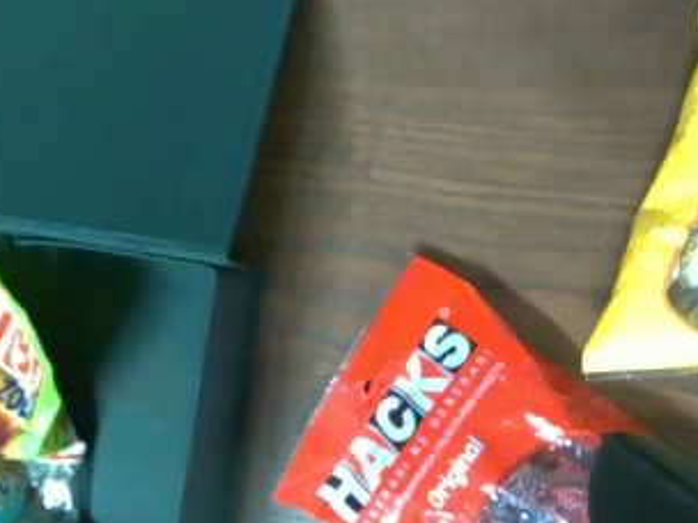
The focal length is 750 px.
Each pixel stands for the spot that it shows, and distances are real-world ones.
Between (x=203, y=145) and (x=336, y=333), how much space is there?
10.3 centimetres

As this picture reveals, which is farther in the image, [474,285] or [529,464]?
[474,285]

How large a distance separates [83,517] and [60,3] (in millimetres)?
235

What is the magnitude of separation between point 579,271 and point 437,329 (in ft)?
0.209

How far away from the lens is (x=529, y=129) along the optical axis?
12.87 inches

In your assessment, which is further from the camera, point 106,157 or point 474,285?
point 474,285

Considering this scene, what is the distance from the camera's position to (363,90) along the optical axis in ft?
1.086

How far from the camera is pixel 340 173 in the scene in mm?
331

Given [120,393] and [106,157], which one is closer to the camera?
[106,157]

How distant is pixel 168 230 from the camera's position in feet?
0.859

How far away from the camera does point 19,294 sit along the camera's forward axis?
1.100ft

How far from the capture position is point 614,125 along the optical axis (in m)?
0.325

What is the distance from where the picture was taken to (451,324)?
309mm

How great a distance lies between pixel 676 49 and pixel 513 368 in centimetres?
14.7

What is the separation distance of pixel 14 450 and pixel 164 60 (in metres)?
0.178

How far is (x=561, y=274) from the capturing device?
324 millimetres

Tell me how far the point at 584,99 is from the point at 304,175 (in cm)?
12.0

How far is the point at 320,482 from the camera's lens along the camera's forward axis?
0.309 meters

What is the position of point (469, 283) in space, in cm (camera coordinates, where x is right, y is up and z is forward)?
(4.8, -0.9, 32.6)

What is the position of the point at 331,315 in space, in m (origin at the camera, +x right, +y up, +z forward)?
(-0.009, -0.023, 0.329)

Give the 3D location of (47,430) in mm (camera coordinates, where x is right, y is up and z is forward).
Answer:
(-122, -69, 289)
